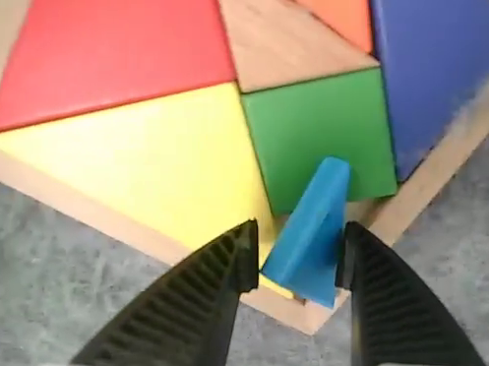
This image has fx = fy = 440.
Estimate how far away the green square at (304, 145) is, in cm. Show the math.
True size ≈ 3.6 cm
Opposite edges: (256, 154), (390, 130)
Apparent size = √((390 - 256)² + (154 - 130)²) = 136 px
Depth = focal length · true size / apparent size = 440 · 3.6 / 136 = 11.6 cm
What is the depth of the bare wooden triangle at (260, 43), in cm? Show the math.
True size ≈ 2.3 cm
Opposite edges: (237, 75), (292, 2)
Apparent size = √((292 - 237)² + (75 - 2)²) = 91 px
Depth = focal length · true size / apparent size = 440 · 2.3 / 91 = 11.1 cm
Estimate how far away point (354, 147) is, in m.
0.119
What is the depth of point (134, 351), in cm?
8.1
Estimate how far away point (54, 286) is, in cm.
14.9
